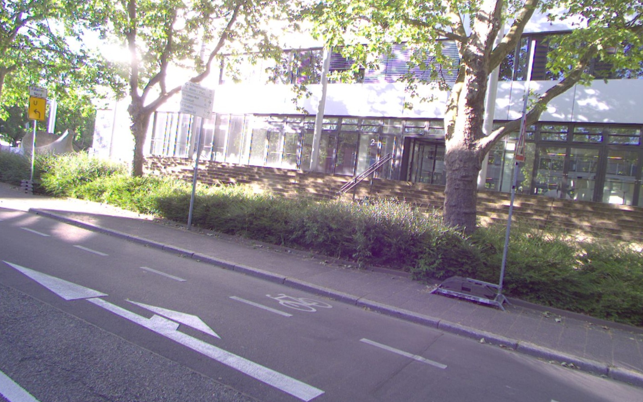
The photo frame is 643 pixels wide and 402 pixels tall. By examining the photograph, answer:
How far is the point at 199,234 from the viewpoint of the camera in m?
10.9

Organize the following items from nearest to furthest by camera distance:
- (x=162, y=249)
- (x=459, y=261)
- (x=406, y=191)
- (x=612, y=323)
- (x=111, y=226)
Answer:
(x=612, y=323) < (x=459, y=261) < (x=162, y=249) < (x=111, y=226) < (x=406, y=191)

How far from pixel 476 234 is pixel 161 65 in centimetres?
1226

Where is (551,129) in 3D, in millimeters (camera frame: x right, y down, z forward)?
(11945, -3548, 23095)

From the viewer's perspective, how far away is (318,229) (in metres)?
9.37

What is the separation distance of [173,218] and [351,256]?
535 centimetres

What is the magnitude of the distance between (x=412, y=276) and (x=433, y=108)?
14857 mm

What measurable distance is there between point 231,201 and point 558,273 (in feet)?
26.4

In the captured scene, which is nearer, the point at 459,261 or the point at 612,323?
the point at 612,323

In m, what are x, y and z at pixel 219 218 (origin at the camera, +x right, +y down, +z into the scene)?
(-2.55, 0.41, 11.21)

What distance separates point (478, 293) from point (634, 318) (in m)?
2.23

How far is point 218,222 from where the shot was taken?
11.1 m

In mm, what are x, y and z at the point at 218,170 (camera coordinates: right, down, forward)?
(-5101, -1441, 22054)

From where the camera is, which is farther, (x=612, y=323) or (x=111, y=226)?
(x=111, y=226)

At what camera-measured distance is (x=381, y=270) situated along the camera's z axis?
341 inches

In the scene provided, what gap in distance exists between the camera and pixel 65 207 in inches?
500

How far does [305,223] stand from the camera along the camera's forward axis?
978cm

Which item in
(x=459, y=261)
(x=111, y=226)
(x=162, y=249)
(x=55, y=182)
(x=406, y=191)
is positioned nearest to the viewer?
(x=459, y=261)

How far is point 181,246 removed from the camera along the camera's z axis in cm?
921

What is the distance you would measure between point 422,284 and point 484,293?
1.21 meters

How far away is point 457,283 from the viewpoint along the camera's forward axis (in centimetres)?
734

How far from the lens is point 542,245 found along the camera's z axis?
8694mm
